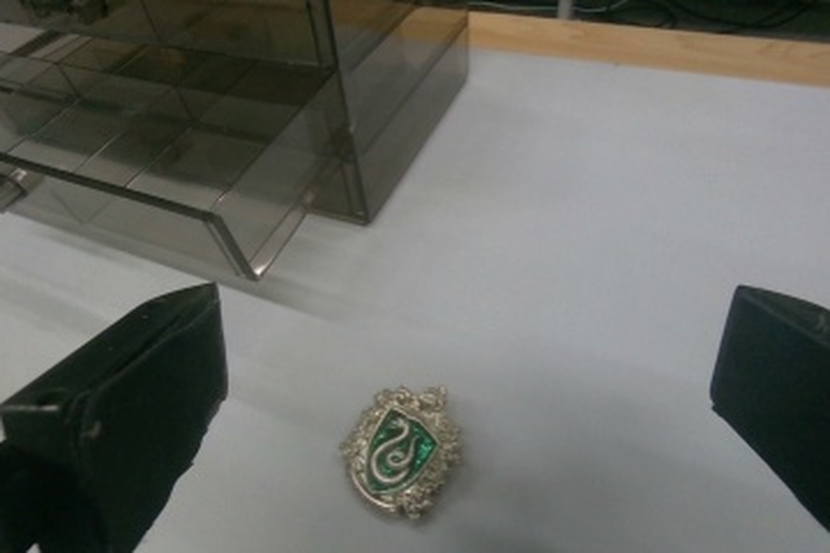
How wide is the small sparkly trinket, so I know how far to open the claw?
3.0 centimetres.

